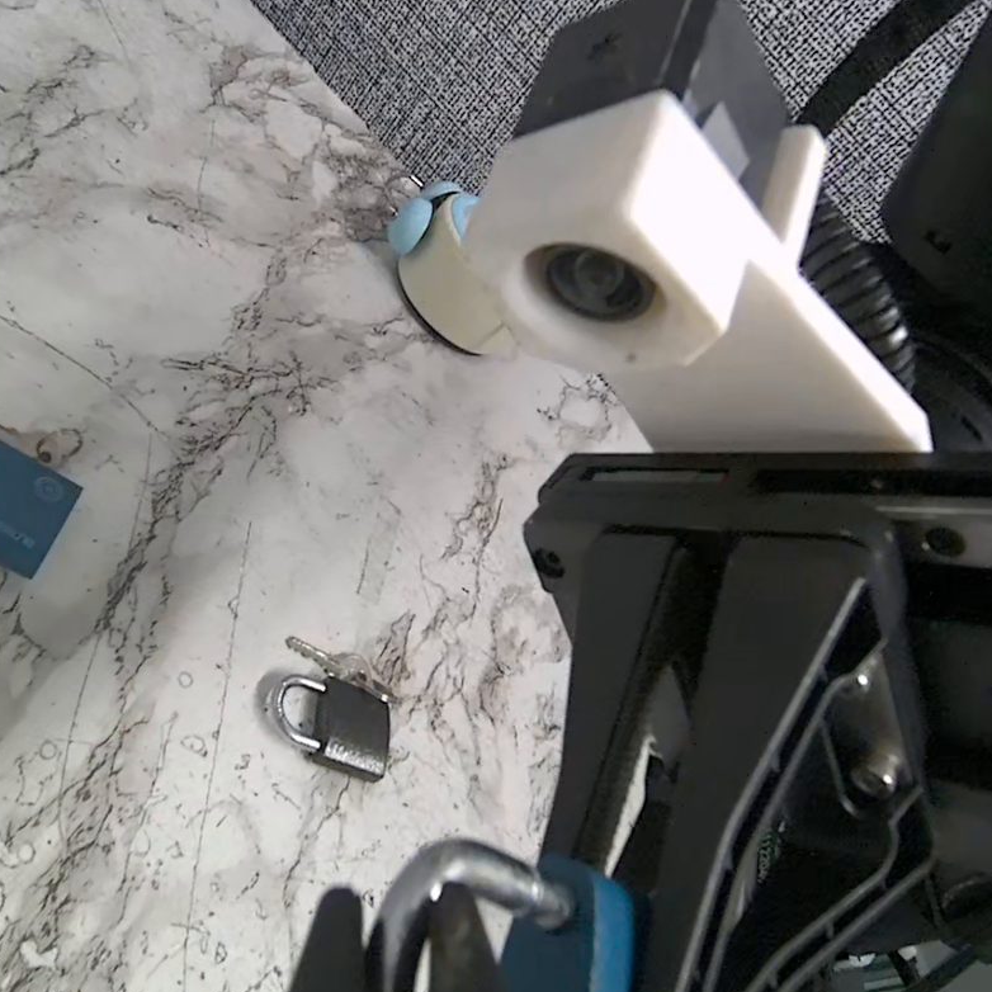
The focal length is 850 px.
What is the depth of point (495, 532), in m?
0.459
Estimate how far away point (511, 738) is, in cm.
39.1
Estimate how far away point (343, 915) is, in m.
0.087
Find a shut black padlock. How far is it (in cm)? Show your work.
Location: (339, 718)
Edges: (273, 697), (389, 742)
Size in pixels = sqrt((389 - 273)**2 + (742 - 697)**2) = 124 px
Actual size ~ 4.8 cm
Depth = focal length * actual size / size in pixels = 850 * 4.8 / 124 = 32.9 cm
